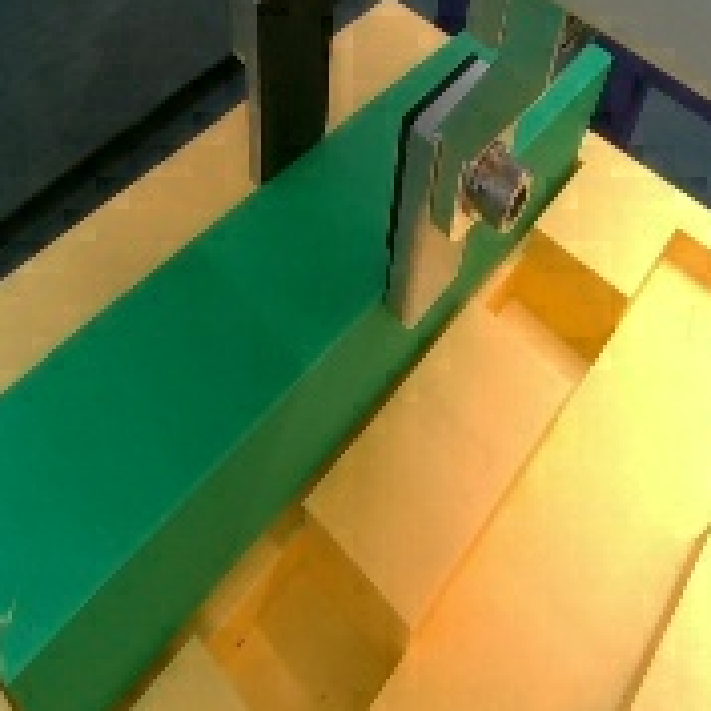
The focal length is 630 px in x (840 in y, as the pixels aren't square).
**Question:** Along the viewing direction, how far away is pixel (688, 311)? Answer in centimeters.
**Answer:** I'd say 20.1 cm.

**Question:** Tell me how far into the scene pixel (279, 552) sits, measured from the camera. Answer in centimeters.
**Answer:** Roughly 15.2 cm from the viewpoint.

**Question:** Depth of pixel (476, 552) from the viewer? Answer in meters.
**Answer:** Estimated at 0.156 m.

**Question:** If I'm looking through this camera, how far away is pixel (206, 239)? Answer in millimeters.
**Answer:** Its depth is about 137 mm.

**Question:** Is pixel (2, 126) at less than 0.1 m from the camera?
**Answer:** No.

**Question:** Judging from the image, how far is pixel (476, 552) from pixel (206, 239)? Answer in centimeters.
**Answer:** 8.5 cm

